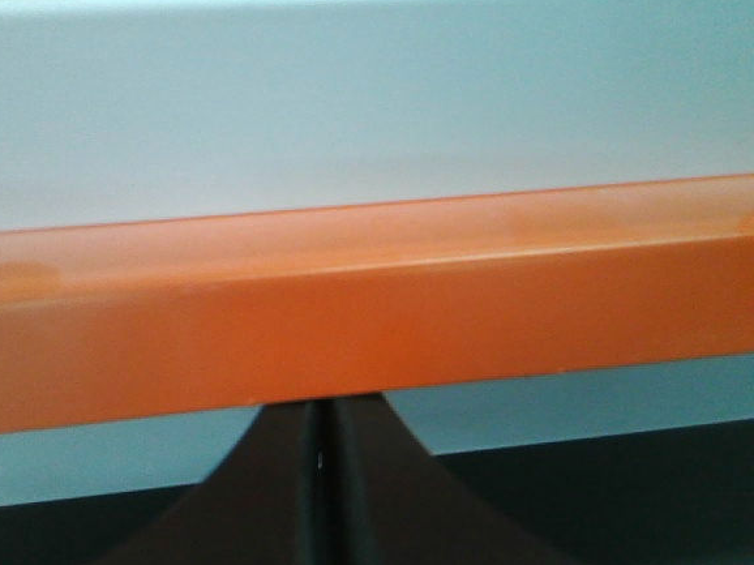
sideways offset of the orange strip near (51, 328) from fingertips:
39 mm to the left.
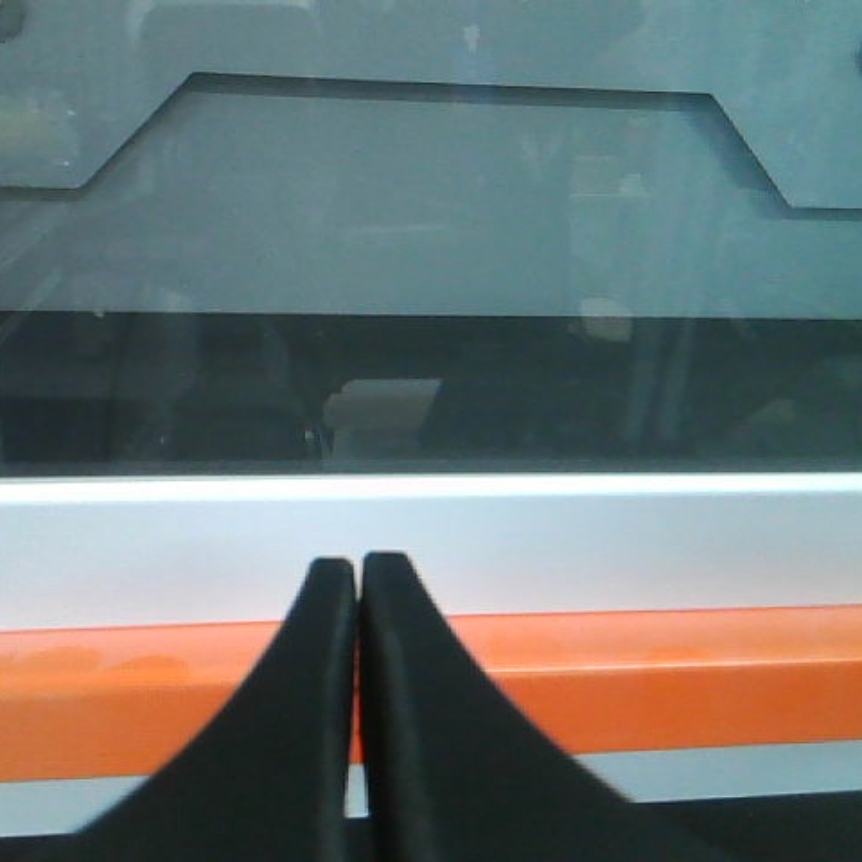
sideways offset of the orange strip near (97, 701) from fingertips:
57 mm to the left.
